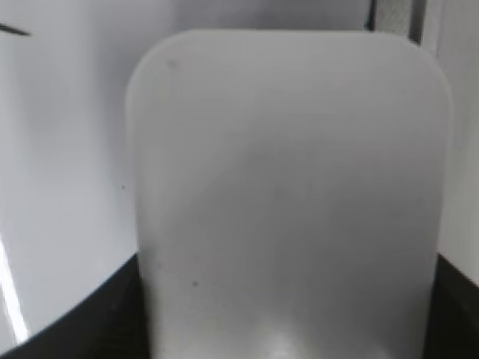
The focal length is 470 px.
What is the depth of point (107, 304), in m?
0.088
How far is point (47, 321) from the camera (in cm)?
17.2
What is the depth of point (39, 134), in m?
0.144
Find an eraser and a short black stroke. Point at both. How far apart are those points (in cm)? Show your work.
Eraser: pixel (287, 212), depth ≈ 9.0 cm
Short black stroke: pixel (6, 28), depth ≈ 13.2 cm
Difference across the image ≈ 9.3 cm
Depth difference = 13.2 - 9.0 = 4.2 cm
Straight-line distance = √(difference across the image² + depth difference²) = √(9.3² + 4.2²) = 10.2 cm
